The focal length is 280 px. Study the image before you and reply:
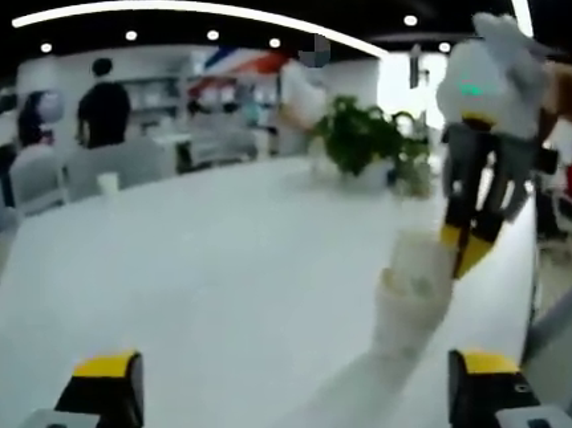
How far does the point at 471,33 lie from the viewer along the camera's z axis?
10.432 feet

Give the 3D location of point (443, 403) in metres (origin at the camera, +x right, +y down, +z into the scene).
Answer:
(0.161, 0.189, 0.206)

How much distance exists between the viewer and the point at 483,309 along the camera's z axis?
0.335m

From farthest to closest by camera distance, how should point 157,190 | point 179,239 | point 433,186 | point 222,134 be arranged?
1. point 222,134
2. point 157,190
3. point 433,186
4. point 179,239

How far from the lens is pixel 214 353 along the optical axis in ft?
0.939

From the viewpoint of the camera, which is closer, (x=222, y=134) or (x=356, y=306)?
(x=356, y=306)

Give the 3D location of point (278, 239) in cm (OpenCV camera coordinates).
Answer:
(-1.6, 5.0, 56.7)

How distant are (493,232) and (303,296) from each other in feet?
0.904

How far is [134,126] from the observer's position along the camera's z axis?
4234mm

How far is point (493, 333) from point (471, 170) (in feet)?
0.852

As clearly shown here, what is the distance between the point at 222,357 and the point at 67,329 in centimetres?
24.0

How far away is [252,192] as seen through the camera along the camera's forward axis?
2.871 feet

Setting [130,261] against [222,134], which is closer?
[130,261]

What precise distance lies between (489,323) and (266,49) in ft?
21.820

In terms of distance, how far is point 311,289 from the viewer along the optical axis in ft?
1.339

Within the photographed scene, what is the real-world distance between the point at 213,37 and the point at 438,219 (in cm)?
570.9

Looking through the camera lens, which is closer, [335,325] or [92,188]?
[335,325]

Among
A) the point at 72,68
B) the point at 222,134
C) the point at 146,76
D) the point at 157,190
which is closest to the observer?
the point at 157,190

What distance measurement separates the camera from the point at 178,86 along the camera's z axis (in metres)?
4.658

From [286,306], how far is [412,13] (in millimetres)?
4977

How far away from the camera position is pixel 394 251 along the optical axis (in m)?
0.237

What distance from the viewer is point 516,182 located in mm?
162

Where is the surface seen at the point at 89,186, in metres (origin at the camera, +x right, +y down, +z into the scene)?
(-0.902, -0.145, 1.071)
